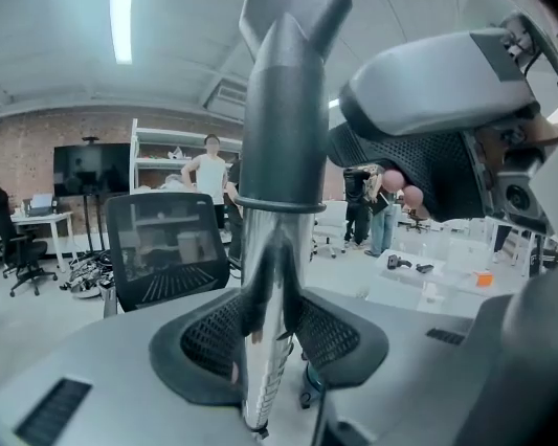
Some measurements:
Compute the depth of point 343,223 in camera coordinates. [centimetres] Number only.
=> 267.7
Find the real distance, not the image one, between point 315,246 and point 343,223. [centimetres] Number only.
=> 71.8
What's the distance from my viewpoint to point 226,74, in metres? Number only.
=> 1.781
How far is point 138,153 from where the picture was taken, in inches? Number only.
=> 78.4
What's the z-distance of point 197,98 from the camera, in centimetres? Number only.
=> 252.1
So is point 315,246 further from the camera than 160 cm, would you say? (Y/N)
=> Y
